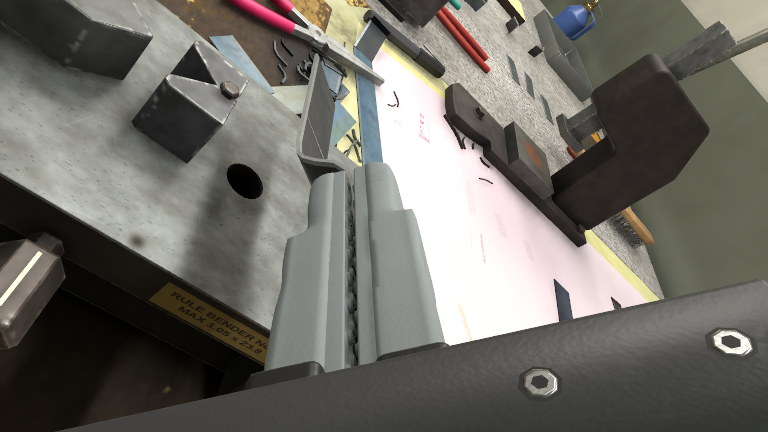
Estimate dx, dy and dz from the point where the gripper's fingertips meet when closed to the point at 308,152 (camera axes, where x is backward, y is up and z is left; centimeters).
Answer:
(-1.7, 1.5, 1.7)

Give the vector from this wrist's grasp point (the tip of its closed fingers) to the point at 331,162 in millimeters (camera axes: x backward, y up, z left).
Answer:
(1, 10, 8)

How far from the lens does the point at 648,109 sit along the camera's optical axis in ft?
1.858

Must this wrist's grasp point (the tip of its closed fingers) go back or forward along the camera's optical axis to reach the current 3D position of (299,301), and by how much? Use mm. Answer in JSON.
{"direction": "back", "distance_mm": 52}

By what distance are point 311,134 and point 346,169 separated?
34mm

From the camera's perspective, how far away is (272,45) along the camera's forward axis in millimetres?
404

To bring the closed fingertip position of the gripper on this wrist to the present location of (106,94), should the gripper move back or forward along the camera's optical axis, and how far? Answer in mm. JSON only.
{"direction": "forward", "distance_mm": 20}

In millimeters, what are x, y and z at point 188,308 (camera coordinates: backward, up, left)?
(-169, -30, 63)

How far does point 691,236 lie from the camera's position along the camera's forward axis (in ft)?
3.101

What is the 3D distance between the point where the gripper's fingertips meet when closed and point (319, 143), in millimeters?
40

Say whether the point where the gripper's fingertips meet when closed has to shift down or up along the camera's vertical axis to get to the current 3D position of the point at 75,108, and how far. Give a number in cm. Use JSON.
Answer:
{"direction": "up", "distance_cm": 2.8}

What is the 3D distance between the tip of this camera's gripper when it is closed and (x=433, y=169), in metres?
0.352

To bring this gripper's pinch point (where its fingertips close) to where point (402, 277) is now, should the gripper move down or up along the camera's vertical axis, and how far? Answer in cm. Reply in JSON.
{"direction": "down", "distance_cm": 1.7}

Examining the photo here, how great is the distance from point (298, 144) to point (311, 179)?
0.011m

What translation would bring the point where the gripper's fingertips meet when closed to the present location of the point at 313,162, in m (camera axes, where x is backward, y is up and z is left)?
(-0.002, 0.010, 0.013)

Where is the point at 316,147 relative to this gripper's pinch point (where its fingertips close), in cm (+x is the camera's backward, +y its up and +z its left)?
(-2.7, 1.8, 1.6)

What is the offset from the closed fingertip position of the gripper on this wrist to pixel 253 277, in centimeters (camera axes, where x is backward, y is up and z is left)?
(-2.7, -2.6, 3.7)

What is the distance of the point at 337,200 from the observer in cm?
13.3

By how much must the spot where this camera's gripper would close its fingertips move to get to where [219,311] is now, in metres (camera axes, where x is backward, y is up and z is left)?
(-0.016, -0.036, 0.045)
